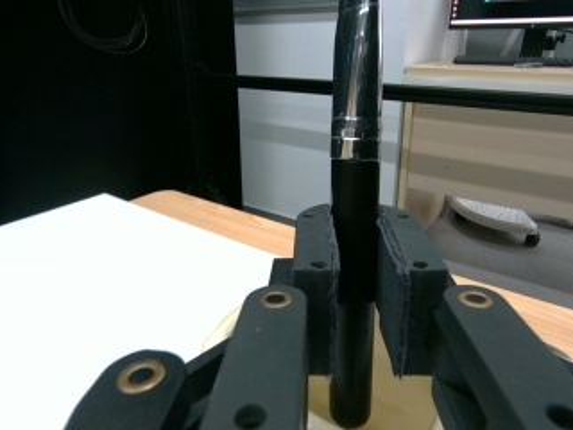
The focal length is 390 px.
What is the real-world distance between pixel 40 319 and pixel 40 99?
1.118m

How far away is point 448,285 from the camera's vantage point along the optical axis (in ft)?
0.240

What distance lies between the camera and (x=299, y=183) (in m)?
1.698

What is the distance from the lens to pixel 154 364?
0.195 feet

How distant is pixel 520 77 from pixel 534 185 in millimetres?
334

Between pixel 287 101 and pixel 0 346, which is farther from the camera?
pixel 287 101

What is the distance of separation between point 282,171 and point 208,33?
0.626 metres

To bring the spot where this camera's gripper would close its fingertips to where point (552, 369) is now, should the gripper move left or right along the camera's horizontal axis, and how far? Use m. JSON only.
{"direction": "right", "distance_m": 0.017}

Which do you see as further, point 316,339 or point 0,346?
point 0,346

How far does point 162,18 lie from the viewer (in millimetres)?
1406

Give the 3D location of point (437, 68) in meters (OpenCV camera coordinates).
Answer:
(0.477, -0.459, 1.183)

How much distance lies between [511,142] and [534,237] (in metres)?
0.655

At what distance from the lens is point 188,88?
4.490ft

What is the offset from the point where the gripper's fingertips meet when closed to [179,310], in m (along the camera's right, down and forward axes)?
(-0.103, 0.070, 0.207)

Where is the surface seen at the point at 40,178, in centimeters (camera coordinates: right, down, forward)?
(-75.0, -11.3, 125.5)

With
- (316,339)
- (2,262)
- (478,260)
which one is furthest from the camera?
(478,260)

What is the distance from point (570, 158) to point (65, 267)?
4.082 ft

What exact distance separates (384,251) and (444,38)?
66.63 inches

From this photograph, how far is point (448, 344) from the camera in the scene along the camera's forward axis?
0.216ft

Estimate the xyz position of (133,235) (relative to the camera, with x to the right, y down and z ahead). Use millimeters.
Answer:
(-168, 23, 446)

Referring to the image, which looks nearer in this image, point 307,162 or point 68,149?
point 68,149

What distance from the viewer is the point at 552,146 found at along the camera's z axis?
107.1 centimetres

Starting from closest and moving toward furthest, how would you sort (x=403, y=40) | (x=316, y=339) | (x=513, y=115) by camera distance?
(x=316, y=339) < (x=513, y=115) < (x=403, y=40)

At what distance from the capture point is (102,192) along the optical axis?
1.409 meters

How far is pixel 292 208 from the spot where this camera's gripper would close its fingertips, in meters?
1.662

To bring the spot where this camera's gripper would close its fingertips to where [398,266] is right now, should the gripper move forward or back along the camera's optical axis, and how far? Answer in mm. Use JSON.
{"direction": "back", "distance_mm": 33}

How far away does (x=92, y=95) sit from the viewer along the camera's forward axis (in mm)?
1306
